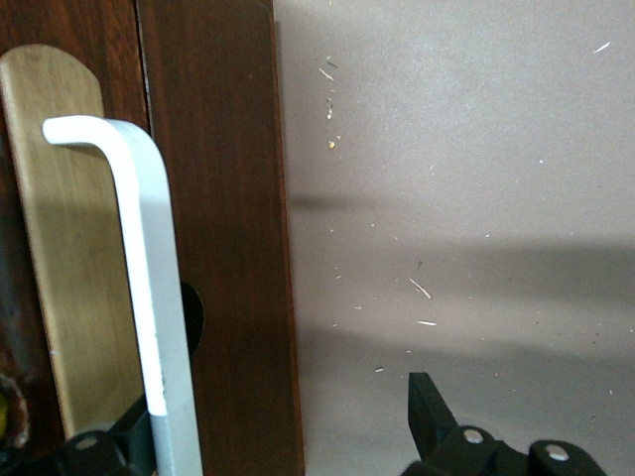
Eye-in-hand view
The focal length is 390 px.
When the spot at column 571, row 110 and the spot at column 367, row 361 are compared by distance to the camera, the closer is the spot at column 571, row 110.
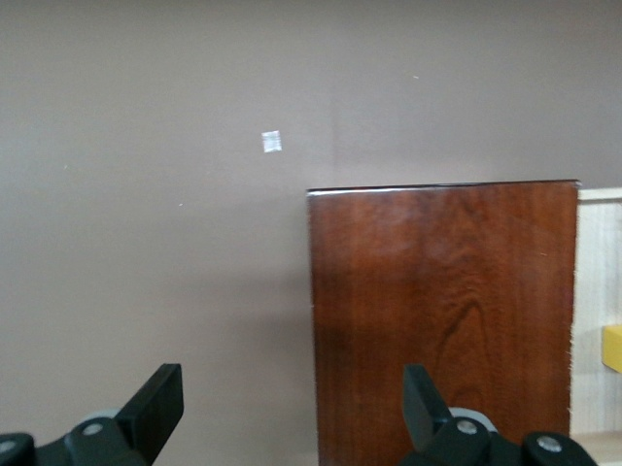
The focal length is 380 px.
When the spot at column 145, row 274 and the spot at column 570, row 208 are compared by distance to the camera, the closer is the spot at column 570, row 208.
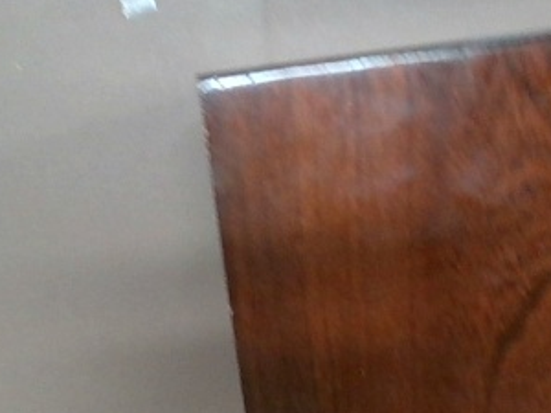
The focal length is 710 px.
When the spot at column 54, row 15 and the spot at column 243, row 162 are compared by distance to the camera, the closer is the spot at column 243, row 162.
